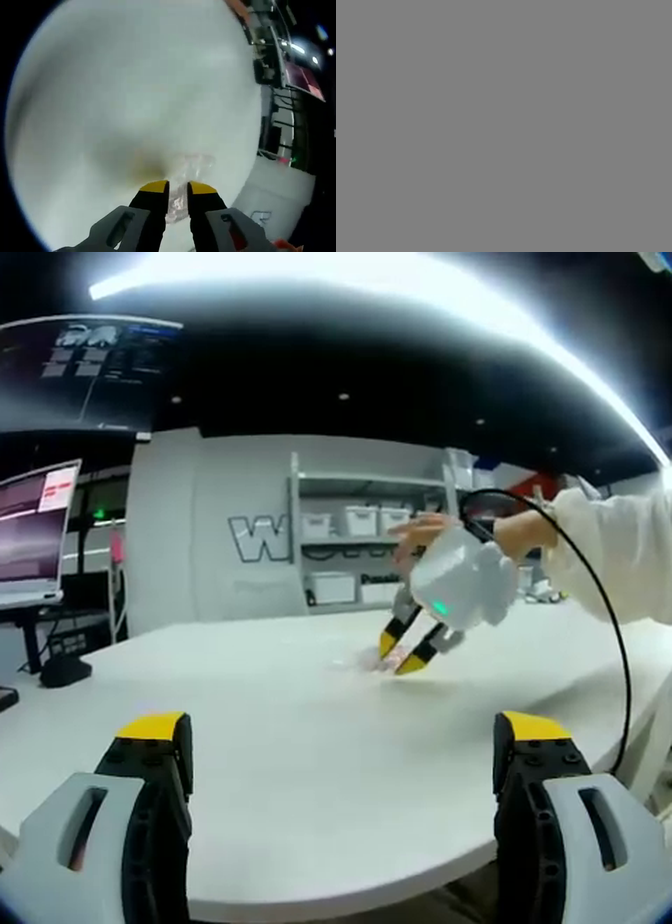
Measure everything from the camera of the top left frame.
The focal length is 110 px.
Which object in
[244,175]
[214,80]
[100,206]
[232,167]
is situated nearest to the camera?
[100,206]

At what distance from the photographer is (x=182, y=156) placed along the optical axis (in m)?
0.136

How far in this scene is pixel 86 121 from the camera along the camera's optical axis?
0.064 meters

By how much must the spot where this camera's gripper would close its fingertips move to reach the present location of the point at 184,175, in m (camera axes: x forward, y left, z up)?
(0.022, -0.003, -0.007)

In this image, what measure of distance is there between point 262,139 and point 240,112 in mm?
2365

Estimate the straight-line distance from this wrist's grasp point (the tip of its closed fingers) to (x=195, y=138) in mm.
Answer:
51

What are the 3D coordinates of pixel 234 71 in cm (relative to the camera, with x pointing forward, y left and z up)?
(18.6, -12.7, 12.6)

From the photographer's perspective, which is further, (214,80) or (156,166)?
(214,80)

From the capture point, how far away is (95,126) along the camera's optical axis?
0.227ft

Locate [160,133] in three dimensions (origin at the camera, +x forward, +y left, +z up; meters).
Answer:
(0.109, 0.013, -0.002)

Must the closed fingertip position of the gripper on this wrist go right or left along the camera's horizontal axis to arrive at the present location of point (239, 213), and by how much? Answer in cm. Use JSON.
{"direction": "right", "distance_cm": 2.9}

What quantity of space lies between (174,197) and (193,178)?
4.5 centimetres

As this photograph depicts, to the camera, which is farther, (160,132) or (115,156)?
(160,132)

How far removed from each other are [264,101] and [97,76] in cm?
233.8

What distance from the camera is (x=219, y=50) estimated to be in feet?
0.462

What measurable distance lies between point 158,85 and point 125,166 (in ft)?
0.262

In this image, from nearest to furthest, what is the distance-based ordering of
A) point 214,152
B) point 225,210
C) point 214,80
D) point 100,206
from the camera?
point 225,210 < point 100,206 < point 214,80 < point 214,152

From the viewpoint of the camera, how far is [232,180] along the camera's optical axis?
0.367 m

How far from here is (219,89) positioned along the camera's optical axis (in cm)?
15.7

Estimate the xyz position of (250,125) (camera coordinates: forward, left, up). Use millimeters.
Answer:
(340, -275, 20)

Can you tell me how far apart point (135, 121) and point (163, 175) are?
73 millimetres

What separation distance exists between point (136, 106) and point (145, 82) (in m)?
0.022

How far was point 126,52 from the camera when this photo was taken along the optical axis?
6.8 cm

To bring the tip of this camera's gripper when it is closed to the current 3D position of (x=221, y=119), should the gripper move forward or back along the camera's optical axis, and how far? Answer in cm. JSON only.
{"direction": "forward", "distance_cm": 5.1}

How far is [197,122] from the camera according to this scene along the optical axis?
5.53 inches

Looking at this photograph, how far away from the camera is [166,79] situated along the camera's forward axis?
0.098 meters

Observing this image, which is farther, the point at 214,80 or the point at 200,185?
the point at 214,80
